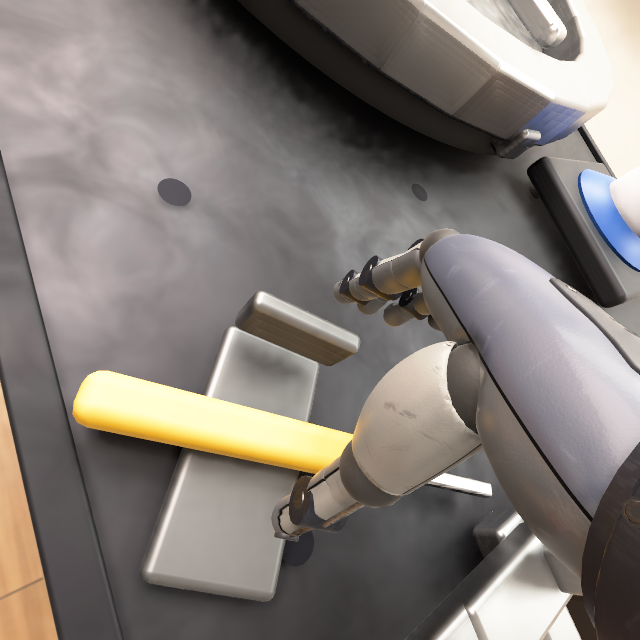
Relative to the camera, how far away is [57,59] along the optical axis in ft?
1.01

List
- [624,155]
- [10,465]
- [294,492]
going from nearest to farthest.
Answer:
[294,492] < [10,465] < [624,155]

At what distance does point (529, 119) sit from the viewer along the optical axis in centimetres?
51.5

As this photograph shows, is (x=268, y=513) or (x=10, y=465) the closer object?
(x=268, y=513)

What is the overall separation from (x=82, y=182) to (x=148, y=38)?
181mm

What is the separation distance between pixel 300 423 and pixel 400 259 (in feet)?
0.47

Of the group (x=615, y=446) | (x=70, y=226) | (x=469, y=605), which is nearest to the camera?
(x=615, y=446)

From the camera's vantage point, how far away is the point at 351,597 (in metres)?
0.27

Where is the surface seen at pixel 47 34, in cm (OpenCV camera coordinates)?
(-21.4, -22.5, 31.2)

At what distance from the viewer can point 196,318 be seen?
0.29 metres

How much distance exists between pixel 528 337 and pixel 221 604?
0.24 metres

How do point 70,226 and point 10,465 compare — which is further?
point 10,465

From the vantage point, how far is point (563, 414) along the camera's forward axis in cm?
7.1

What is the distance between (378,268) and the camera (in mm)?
170

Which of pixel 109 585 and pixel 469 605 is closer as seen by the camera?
pixel 109 585

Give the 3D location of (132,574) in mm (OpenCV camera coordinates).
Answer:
(-102, 138, 215)

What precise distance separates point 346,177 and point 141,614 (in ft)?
1.33

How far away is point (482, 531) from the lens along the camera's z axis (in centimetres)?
31.7

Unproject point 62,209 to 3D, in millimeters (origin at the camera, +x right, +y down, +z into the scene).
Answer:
(-174, -75, 268)

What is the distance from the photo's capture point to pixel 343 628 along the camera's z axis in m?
0.26

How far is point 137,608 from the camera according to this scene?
8.29 inches

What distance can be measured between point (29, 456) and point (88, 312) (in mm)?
90

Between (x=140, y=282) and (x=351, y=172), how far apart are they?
27.1 centimetres
